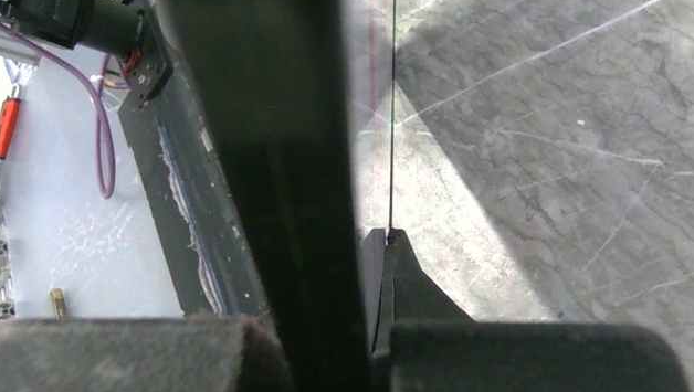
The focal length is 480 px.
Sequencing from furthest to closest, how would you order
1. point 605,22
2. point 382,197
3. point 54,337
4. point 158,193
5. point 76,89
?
1. point 76,89
2. point 158,193
3. point 382,197
4. point 605,22
5. point 54,337

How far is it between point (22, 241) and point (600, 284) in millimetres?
845

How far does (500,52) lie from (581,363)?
0.289 meters

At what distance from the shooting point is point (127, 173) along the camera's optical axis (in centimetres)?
59.4

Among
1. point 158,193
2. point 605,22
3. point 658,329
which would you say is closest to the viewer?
point 658,329

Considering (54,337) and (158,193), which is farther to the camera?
(158,193)

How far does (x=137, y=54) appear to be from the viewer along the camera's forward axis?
59.5cm

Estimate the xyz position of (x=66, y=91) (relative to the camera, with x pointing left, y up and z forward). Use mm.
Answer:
(417, 158, 760)

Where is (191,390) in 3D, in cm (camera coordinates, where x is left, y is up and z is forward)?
(1.0, -1.3, 3.4)

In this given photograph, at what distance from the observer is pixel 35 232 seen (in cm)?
76.8

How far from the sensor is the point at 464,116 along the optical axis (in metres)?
0.302

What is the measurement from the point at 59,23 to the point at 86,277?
0.994ft

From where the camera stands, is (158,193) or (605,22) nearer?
(605,22)

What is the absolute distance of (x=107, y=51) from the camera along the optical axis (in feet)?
1.946

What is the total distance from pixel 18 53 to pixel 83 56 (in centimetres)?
23.0

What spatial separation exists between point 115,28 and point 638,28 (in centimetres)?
54.7

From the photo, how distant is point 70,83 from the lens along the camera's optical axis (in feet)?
2.474

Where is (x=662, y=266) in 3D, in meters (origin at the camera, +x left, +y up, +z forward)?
(-0.155, -0.035, 0.220)

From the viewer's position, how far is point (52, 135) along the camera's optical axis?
2.549 ft

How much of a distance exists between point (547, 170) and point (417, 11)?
15.4 centimetres

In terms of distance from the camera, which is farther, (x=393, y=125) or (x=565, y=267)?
(x=393, y=125)

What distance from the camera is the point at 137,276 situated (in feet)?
1.802

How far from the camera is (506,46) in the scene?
0.287 m
